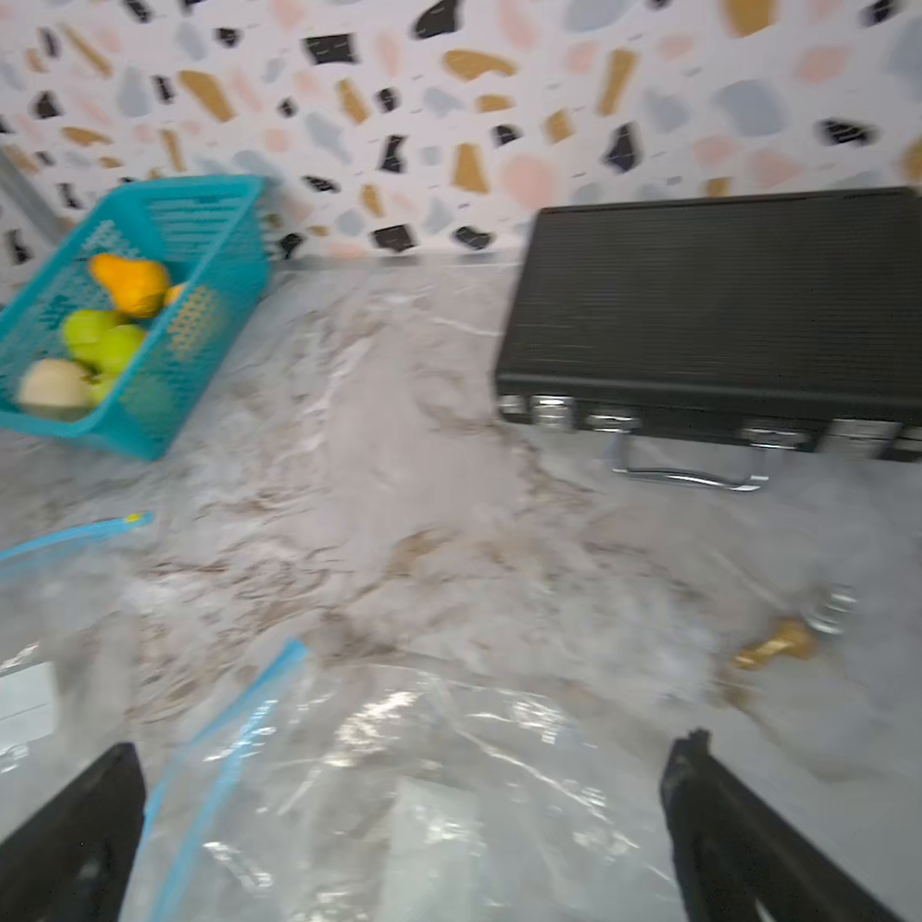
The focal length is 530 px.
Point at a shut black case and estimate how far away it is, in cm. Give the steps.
Pixel: (722, 302)
Opposite edges: (721, 198), (738, 492)
Size in the image = sqrt((738 - 721)^2 + (492 - 198)^2) = 294 px
Real size: about 22.7 cm
Distance from the camera = focal length * real size / size in the image = 530 * 22.7 / 294 = 40.9 cm
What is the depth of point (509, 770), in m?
0.330
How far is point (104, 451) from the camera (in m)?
0.586
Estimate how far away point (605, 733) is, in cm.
32.6
